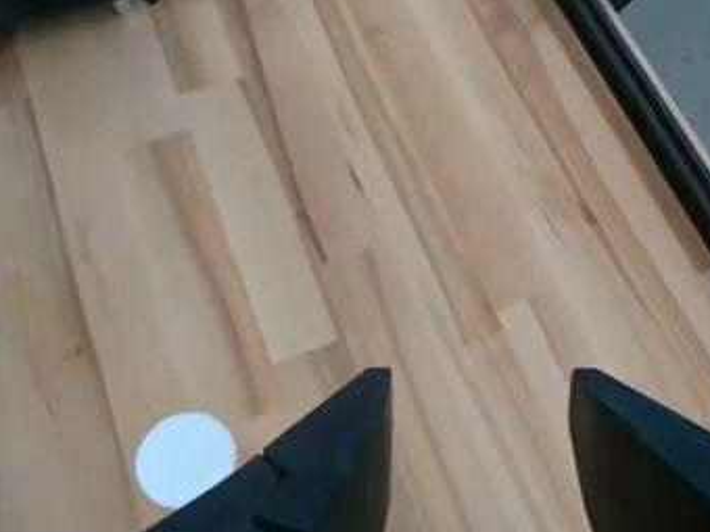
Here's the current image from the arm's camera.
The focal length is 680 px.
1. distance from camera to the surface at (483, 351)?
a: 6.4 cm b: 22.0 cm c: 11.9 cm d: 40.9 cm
d
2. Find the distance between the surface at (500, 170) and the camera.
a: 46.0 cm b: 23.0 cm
a
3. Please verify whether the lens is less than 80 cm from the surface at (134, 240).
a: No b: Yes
b
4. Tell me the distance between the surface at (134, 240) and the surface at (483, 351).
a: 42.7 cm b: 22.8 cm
b
